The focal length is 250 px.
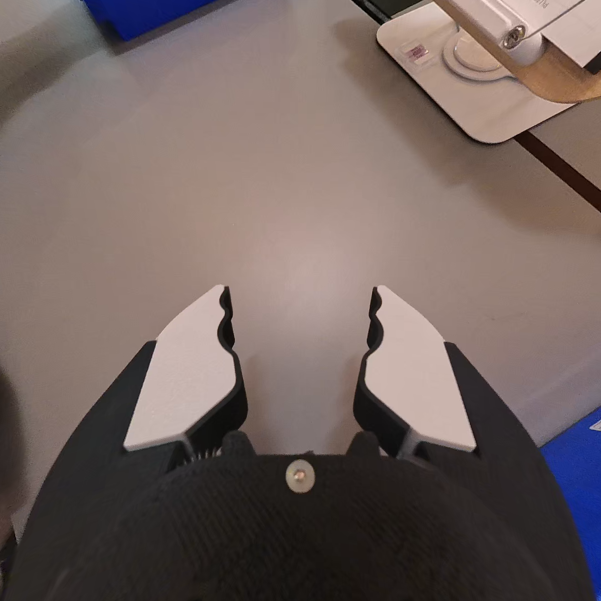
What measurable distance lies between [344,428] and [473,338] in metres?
0.137

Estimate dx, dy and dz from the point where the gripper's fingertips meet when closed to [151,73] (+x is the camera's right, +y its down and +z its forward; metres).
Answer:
(-0.193, -0.286, 0.181)

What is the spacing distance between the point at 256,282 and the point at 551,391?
267 mm

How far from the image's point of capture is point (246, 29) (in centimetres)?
34.2

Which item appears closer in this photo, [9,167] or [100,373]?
[100,373]

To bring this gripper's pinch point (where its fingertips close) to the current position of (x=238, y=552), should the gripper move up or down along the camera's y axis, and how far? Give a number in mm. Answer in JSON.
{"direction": "down", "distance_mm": 48}

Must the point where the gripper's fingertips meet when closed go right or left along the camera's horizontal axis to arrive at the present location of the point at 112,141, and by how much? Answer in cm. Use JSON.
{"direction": "left", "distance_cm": 22.2}

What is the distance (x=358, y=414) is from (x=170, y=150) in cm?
34.2

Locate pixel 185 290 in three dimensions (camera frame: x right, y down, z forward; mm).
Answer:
(-111, -10, 244)

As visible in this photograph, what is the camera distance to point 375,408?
6.9 cm

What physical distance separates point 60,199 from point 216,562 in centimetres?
37.8

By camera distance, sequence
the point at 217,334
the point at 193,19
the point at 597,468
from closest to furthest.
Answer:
the point at 217,334, the point at 597,468, the point at 193,19

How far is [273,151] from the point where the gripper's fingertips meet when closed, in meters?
0.217

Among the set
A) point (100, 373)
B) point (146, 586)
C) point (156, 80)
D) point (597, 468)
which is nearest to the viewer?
point (146, 586)

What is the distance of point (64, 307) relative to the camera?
0.243 meters

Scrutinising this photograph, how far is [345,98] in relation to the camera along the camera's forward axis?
30.2cm

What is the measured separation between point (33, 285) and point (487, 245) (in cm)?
44.7

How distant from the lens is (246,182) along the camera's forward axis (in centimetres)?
27.5

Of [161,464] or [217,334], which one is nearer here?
[161,464]

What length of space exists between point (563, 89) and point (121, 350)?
1.311 feet

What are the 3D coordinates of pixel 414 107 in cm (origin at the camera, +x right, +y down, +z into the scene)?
(13.3, -22.5, 29.5)

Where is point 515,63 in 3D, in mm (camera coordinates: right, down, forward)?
(162, -179, 190)

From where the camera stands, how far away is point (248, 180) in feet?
0.906

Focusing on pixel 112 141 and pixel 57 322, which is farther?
pixel 112 141

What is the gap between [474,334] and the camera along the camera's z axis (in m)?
0.222

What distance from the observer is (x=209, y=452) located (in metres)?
0.069

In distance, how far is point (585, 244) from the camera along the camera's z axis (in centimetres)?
24.1
